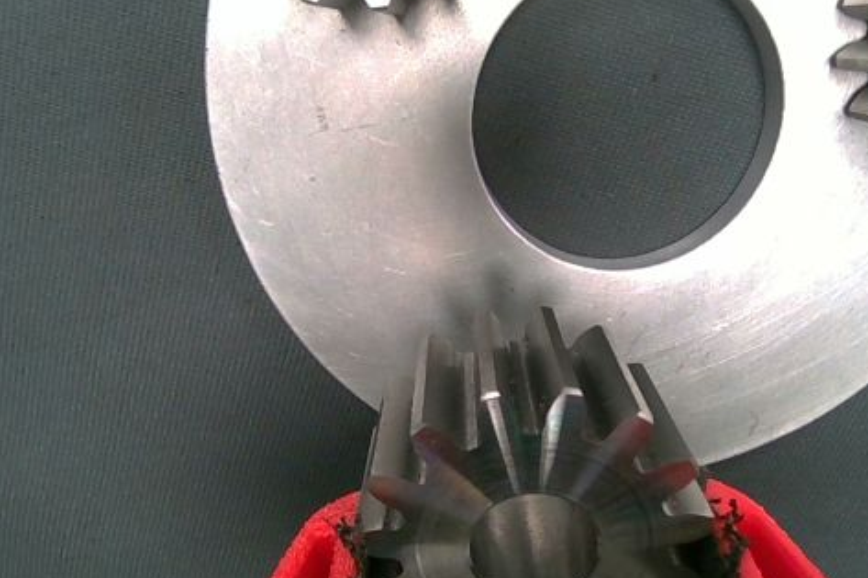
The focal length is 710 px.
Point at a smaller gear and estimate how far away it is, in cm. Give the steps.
Position in the image: (531, 496)
Edge pixels: (364, 494), (698, 481)
Size in pixels = √((698 - 364)² + (494 - 481)²) = 334 px
Real size ≈ 3.9 cm
Distance = focal length × real size / size in pixels = 710 × 3.9 / 334 = 8.3 cm
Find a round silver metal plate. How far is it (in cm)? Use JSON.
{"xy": [758, 322], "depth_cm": 12.7}
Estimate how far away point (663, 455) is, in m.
0.08
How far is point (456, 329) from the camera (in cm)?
12.7
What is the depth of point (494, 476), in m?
0.08
